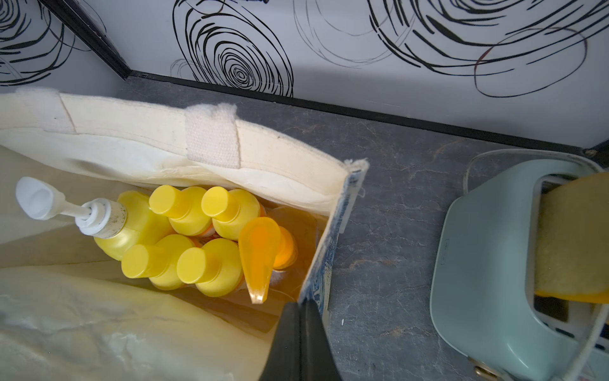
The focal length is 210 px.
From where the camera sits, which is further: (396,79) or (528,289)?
(396,79)

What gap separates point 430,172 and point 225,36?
0.517 meters

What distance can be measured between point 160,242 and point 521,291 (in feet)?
1.152

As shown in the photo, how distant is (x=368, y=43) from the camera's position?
1.260 ft

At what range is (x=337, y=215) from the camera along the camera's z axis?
101 millimetres

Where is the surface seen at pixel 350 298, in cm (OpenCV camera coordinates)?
(9.0, 17.6, 36.7)

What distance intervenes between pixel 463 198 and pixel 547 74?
21.1 centimetres

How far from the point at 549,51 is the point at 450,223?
0.860ft

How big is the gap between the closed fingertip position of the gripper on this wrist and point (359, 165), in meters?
0.074

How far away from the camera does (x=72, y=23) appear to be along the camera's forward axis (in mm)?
553

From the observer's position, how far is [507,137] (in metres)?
0.432

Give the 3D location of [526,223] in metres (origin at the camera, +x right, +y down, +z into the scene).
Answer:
(0.236, 0.033, 0.220)

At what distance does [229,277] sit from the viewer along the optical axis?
7.59 inches

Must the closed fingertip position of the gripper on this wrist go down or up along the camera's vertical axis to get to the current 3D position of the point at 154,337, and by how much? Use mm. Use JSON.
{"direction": "down", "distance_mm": 55}

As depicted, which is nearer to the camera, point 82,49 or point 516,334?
point 516,334

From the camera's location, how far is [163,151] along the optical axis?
17.2 centimetres

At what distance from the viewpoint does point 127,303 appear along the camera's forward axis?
18.7cm

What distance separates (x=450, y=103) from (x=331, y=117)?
9.39 inches

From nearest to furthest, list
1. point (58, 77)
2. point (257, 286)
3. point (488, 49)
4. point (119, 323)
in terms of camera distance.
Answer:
point (257, 286), point (119, 323), point (488, 49), point (58, 77)

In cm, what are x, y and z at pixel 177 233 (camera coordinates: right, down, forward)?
(-13.4, 4.6, 23.7)

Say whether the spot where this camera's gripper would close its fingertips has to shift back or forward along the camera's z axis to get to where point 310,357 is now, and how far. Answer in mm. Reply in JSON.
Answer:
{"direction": "back", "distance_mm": 31}

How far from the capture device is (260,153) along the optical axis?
13.8 centimetres

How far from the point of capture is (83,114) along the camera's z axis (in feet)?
0.602

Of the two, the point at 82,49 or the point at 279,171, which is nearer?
the point at 279,171

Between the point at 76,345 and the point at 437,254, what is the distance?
44.7 cm

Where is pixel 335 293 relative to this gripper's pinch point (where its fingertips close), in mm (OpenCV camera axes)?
(64, 119, 278)

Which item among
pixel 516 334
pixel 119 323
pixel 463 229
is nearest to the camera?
pixel 119 323
